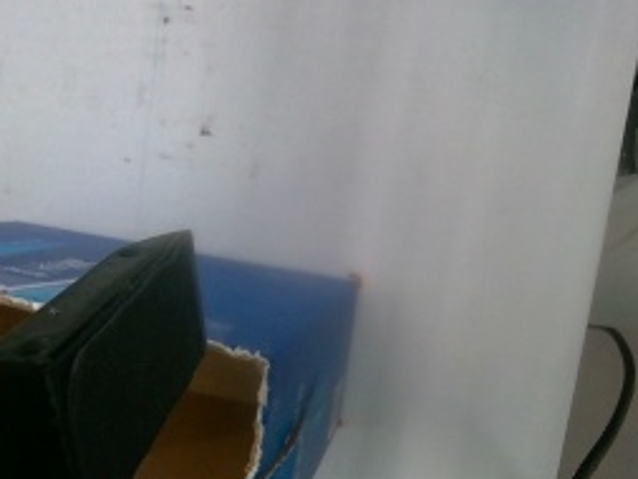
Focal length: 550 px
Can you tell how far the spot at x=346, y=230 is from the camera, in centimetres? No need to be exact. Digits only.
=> 35
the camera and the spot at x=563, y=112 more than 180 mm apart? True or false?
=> True
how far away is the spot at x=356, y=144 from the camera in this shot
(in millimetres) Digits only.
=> 342
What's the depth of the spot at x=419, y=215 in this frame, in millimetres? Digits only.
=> 336
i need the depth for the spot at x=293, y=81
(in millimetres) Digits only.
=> 348
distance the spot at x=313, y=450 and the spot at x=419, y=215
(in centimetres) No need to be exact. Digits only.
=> 15
